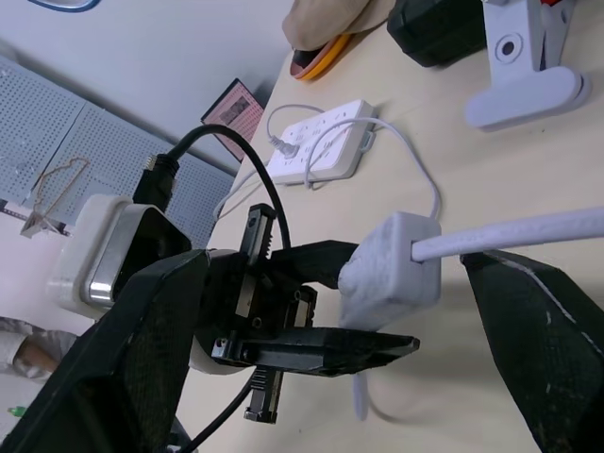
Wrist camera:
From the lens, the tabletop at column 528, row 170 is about 234 millimeters away.
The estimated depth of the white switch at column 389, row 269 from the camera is 98 millimeters.
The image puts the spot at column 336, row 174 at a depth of 413 millimeters.
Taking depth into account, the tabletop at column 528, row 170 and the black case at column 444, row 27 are 153 millimeters apart.
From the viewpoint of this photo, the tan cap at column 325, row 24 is 545 millimeters away.
